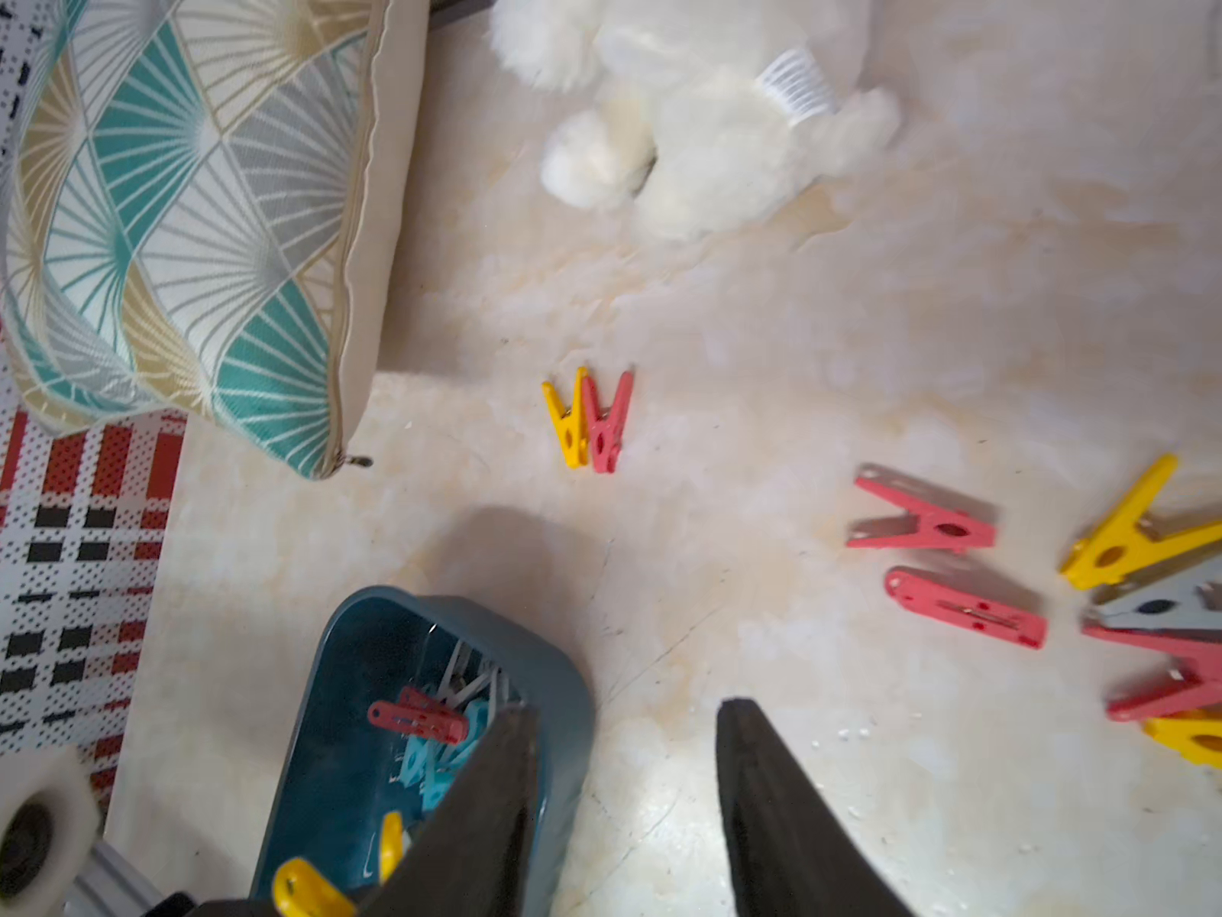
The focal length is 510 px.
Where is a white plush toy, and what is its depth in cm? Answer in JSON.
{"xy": [715, 125], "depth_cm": 21.3}
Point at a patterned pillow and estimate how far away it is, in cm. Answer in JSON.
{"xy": [195, 125], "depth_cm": 26.5}
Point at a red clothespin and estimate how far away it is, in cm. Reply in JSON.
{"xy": [923, 597], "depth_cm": 20.6}
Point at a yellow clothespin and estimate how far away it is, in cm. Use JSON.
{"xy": [1116, 552], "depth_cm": 19.4}
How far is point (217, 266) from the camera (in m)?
0.259
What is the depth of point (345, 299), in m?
0.291
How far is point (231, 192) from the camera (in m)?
0.263
